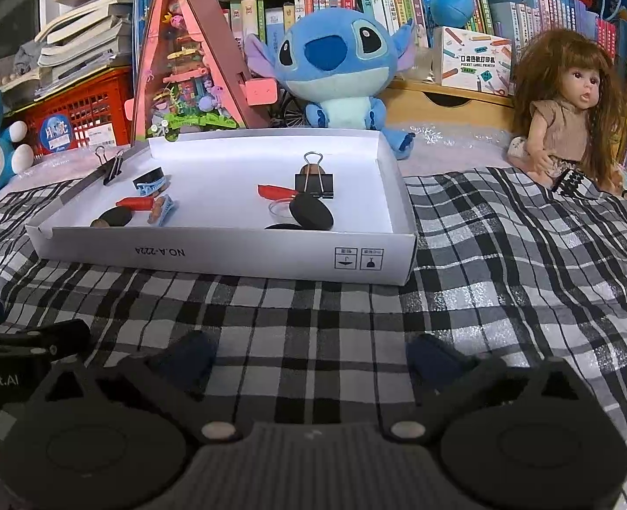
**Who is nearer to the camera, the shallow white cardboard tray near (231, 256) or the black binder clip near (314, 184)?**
shallow white cardboard tray

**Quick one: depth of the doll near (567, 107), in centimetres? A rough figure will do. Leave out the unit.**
30

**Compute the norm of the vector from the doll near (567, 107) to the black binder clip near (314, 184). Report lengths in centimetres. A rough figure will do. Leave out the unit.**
37

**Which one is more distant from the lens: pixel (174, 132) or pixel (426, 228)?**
pixel (174, 132)

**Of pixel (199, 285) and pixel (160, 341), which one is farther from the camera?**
pixel (199, 285)

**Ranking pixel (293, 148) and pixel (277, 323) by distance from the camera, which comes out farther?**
pixel (293, 148)

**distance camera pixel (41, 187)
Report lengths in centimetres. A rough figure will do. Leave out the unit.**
35

